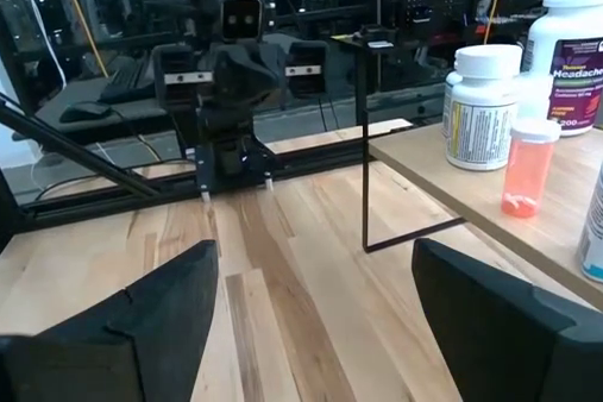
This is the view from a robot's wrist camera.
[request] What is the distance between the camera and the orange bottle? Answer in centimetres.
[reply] ~22.9 cm.
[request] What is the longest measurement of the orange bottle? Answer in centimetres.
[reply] ~6.4 cm.
